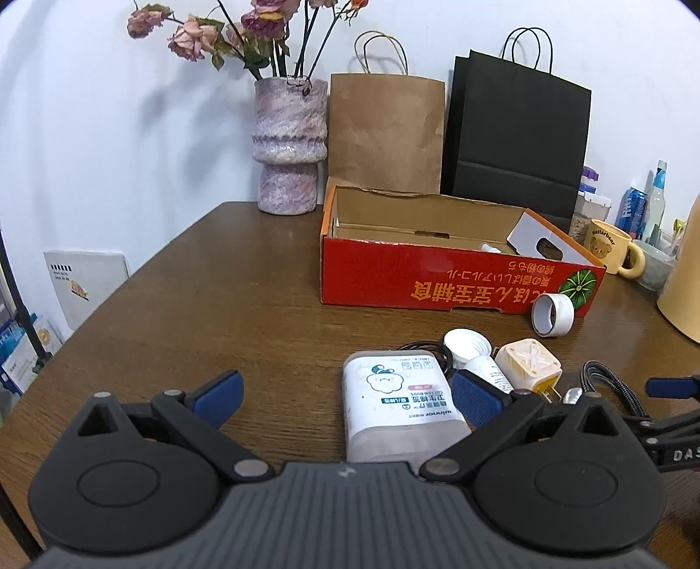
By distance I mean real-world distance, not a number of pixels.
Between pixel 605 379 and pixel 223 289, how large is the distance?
1.307ft

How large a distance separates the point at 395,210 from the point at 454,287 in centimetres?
23.1

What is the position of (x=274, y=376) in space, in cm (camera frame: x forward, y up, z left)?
(23.7, -6.3, 5.6)

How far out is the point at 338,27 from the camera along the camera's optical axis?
0.471m

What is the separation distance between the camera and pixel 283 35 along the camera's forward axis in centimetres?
35.9

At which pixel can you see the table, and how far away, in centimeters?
[228,298], 32.3 centimeters

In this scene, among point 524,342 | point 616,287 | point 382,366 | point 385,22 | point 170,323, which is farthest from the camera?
point 385,22

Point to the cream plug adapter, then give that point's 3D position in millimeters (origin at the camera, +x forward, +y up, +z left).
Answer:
(527,363), at (213, -53, -133)

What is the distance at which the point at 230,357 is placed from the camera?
0.248 m

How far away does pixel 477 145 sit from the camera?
47.7cm

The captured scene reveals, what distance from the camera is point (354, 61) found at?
50.9 centimetres

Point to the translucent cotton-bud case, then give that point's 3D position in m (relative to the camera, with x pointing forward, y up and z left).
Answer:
[398, 403], at (0.167, -0.060, -0.027)

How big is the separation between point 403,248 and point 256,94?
39.3 cm

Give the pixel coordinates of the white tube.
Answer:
(486, 372)

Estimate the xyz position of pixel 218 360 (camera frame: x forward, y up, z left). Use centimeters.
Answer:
(24.5, -5.5, 10.5)

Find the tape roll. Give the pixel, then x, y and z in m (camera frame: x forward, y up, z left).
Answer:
(552,314), at (0.277, -0.023, -0.201)

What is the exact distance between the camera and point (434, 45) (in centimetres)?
47.8

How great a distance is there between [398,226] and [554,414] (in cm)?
45.9

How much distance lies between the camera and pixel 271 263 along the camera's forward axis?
39.8 cm

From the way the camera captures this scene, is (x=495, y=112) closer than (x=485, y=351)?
No

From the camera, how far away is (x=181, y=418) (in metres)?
0.075

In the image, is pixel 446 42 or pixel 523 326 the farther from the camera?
pixel 446 42

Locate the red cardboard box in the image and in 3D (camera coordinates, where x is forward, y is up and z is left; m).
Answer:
(438,285), at (0.308, 0.007, -0.086)
